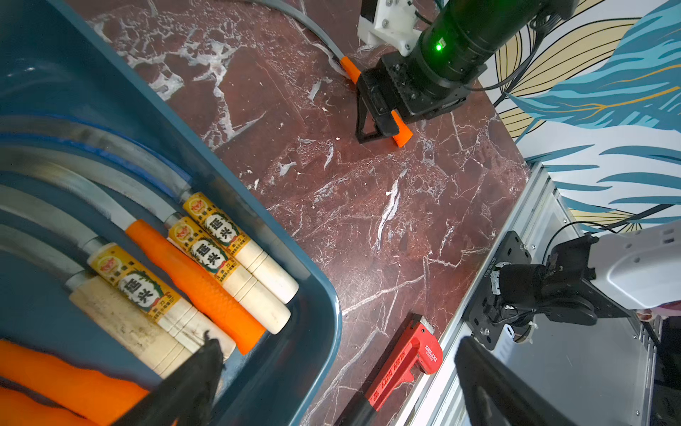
distance gripper fingertips→the blue tray seen at (65, 74)? Reply in plain English.
approx 30.1 cm

